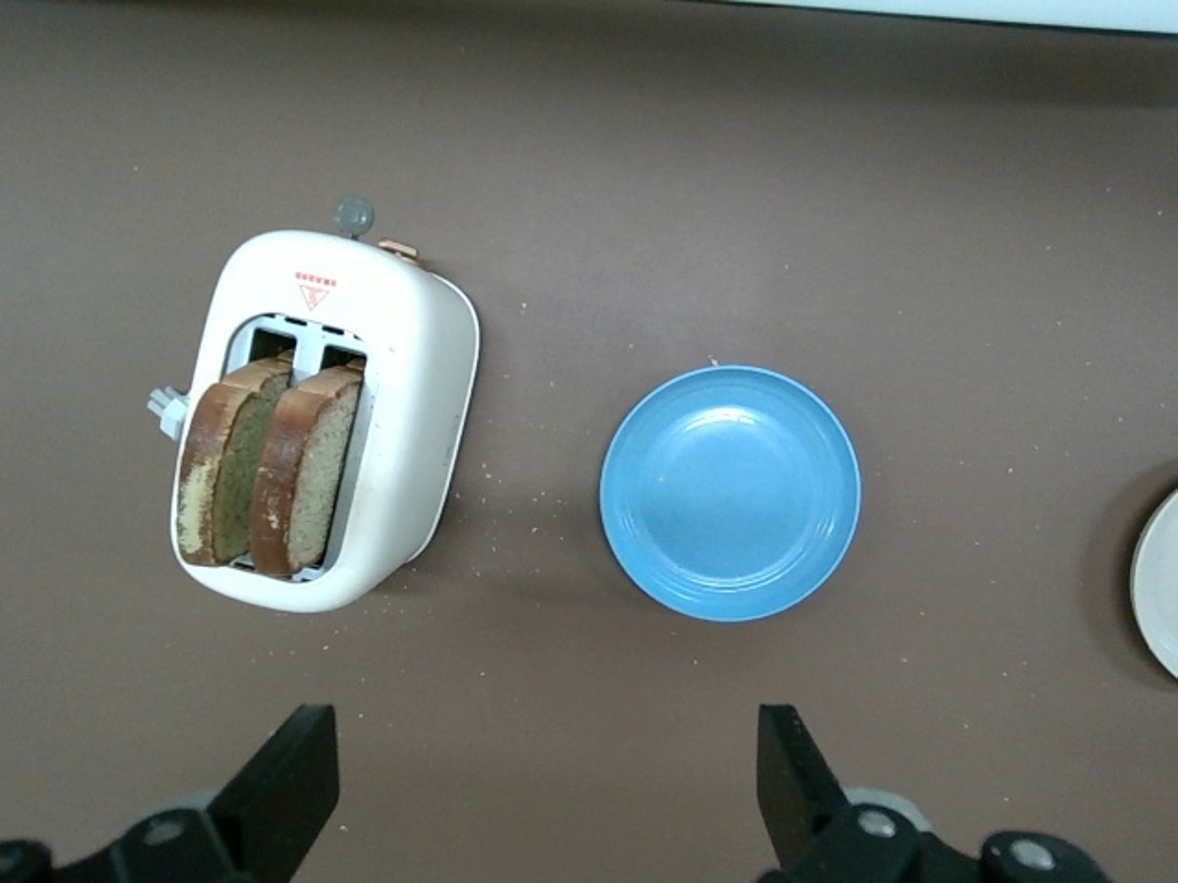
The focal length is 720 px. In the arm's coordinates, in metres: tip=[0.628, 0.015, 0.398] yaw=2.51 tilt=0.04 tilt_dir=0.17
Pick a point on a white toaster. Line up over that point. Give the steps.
White toaster: pixel (334, 298)
Spot straight below the gripper: (597, 467)
Offset right in the image: about -0.141 m
Offset up in the image: about 0.122 m
Image right, in the arm's axes = (cos(yaw), sin(yaw)) = (cos(2.51), sin(2.51)) = (-0.807, 0.590)
Image up, in the arm's axes = (-sin(yaw), cos(yaw)) = (-0.590, -0.807)
Move = offset right * image right + offset up * image up = -0.141 * (-0.807, 0.590) + 0.122 * (-0.590, -0.807) = (0.042, -0.182) m
New position = tip + move = (0.628, 0.015) + (0.042, -0.182) = (0.670, -0.167) m
Distance to move = sqrt(0.042^2 + (-0.182)^2) = 0.187 m
Already lined up (within 0.02 m)? 0.187 >= 0.02, so no
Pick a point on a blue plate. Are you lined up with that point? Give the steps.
Blue plate: pixel (729, 477)
Spot straight below the gripper: (597, 467)
Offset right in the image: about 0.103 m
Offset up in the image: about -0.009 m
Image right, in the arm's axes = (cos(yaw), sin(yaw)) = (cos(2.51), sin(2.51)) = (-0.807, 0.590)
Image up, in the arm's axes = (-sin(yaw), cos(yaw)) = (-0.590, -0.807)
Move = offset right * image right + offset up * image up = 0.103 * (-0.807, 0.590) + (-0.009) * (-0.590, -0.807) = (-0.078, 0.068) m
New position = tip + move = (0.628, 0.015) + (-0.078, 0.068) = (0.550, 0.083) m
Distance to move = sqrt((-0.078)^2 + 0.068^2) = 0.103 m
Lined up (within 0.02 m)? 0.103 >= 0.02, so no
